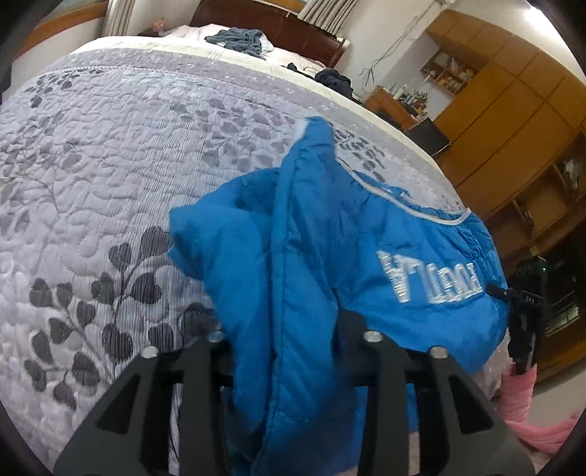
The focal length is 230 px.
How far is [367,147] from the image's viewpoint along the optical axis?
1.439ft

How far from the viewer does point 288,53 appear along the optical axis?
1765mm

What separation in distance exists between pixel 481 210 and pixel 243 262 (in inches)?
75.99

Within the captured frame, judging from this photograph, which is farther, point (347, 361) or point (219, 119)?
point (219, 119)

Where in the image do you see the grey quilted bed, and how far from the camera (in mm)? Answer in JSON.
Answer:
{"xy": [110, 183], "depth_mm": 141}

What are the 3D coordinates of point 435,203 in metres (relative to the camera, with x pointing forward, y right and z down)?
(0.513, 0.373, -0.103)

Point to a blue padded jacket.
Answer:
[330, 238]

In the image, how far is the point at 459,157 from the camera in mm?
1476

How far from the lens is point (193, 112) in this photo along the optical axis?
0.784 ft

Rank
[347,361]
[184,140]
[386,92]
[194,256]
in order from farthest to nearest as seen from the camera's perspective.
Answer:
1. [386,92]
2. [184,140]
3. [194,256]
4. [347,361]

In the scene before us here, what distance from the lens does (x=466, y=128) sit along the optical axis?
54.78 inches

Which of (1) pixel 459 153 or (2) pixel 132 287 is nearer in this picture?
(2) pixel 132 287

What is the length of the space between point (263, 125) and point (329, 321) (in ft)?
0.952

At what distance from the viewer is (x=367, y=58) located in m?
2.106

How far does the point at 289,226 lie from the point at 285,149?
0.696 ft

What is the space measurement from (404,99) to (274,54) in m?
1.912

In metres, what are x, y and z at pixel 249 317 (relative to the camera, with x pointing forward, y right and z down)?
(0.084, -0.017, 0.029)

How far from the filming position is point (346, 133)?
42.3 cm

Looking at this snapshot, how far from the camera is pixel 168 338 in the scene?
11.8 centimetres
